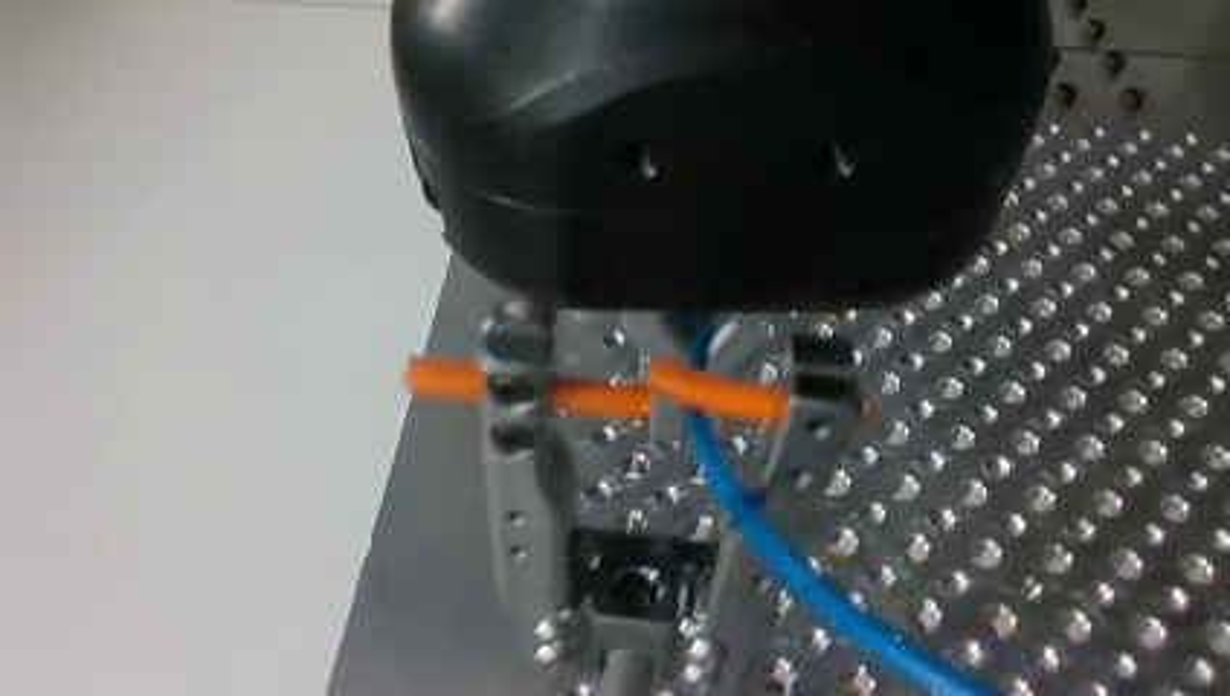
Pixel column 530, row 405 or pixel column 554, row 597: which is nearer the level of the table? It's pixel column 554, row 597.
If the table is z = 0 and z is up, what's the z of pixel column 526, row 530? It's 14.1 centimeters up.
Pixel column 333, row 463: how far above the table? It's 0.0 centimeters up.
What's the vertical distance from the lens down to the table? It's 22.0 centimeters up.
